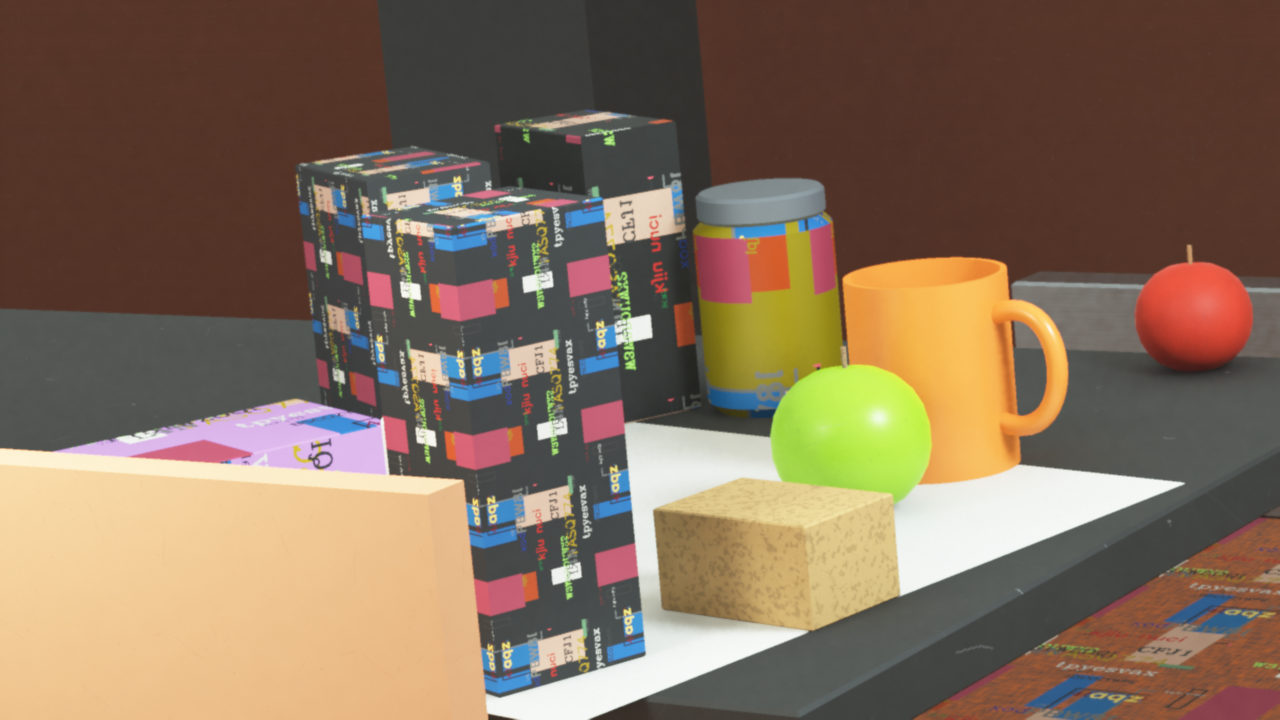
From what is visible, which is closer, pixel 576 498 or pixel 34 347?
pixel 576 498

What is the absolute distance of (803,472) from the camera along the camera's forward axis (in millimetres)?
1730

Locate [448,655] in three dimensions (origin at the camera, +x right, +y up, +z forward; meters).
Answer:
(-0.064, -0.100, 1.247)

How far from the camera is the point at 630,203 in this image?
198.6cm

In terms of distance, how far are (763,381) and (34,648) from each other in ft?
2.268

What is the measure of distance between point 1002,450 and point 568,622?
0.361m

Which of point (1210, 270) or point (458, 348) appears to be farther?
point (1210, 270)

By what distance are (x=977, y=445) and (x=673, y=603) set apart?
249mm

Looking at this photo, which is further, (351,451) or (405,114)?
(405,114)

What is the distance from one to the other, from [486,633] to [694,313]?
192.8 cm

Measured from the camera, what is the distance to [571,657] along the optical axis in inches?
60.12

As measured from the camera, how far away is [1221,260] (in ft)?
15.336

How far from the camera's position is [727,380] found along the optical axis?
198.7 centimetres

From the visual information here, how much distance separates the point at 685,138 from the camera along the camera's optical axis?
340.2cm

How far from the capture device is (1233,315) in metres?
1.976

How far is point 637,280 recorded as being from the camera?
1.994 m

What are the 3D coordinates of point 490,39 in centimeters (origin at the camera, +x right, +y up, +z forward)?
(-13.4, 28.8, 332.9)

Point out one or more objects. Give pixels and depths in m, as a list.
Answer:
- mug (954, 356): 1.791 m
- box (515, 416): 1.498 m
